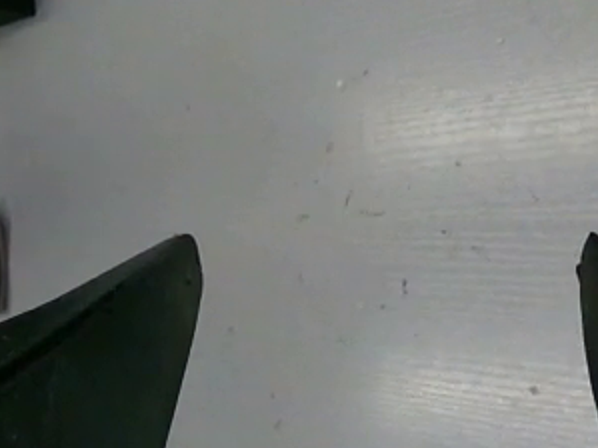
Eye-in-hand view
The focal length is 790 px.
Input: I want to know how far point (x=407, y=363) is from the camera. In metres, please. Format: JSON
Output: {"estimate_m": 0.367}
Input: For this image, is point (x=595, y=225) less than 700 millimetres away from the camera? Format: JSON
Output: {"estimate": true}
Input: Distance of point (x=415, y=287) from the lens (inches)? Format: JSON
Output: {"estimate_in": 14.3}
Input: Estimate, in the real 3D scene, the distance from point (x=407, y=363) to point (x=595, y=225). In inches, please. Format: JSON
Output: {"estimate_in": 4.4}
